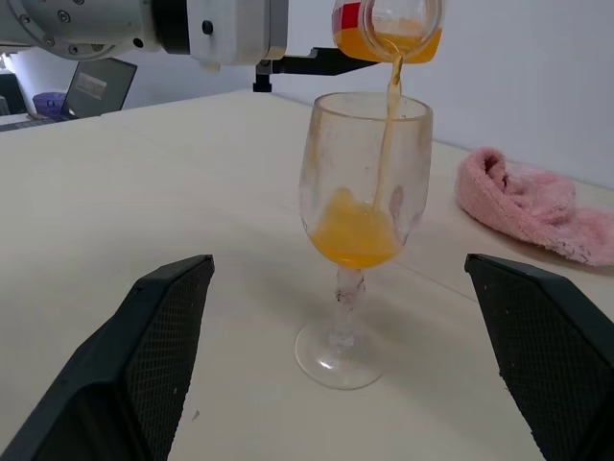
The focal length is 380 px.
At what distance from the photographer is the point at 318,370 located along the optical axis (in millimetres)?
257

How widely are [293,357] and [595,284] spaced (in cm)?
30.3

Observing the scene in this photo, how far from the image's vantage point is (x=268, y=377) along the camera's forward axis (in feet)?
0.821

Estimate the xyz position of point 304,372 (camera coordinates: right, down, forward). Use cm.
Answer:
(0.0, 9.5, 25.6)

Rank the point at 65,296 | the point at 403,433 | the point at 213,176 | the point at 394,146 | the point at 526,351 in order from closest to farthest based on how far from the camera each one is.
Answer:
the point at 526,351, the point at 394,146, the point at 403,433, the point at 65,296, the point at 213,176

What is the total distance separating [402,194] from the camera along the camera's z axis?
0.186 m

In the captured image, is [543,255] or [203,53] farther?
[543,255]

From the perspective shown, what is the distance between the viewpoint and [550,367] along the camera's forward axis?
0.070m

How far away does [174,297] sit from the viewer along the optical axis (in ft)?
0.249

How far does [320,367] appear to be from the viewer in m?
0.260

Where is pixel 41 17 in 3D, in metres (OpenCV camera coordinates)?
(-0.142, -0.116, 0.200)

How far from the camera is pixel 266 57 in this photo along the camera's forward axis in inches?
6.96

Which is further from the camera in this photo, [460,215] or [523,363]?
[460,215]

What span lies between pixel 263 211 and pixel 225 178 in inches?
4.05

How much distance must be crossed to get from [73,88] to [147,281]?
1.257m

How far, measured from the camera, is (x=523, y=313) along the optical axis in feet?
0.256

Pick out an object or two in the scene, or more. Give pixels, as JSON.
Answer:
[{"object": "wine glass", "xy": [366, 173]}]

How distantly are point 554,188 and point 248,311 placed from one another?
1.181ft
